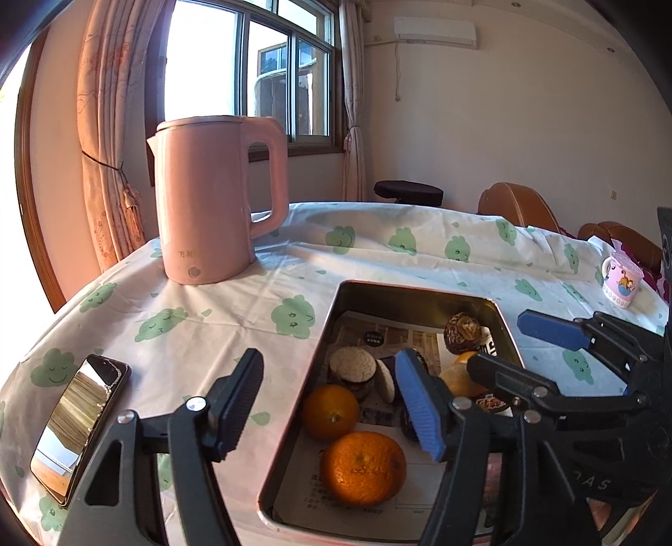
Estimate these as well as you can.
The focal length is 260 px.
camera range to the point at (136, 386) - 6.5 in
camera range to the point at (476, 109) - 64.1 in
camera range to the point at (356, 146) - 80.1 in
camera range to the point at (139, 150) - 25.2 in
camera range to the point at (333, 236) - 14.9 in
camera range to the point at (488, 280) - 12.6 in
